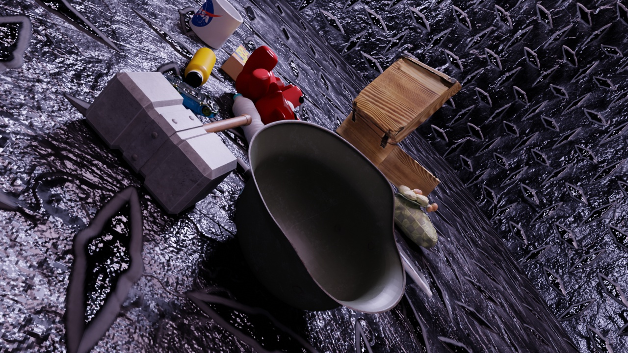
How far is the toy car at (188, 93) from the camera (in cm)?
74.9
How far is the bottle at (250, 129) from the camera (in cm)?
87.2
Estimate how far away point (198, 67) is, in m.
0.84
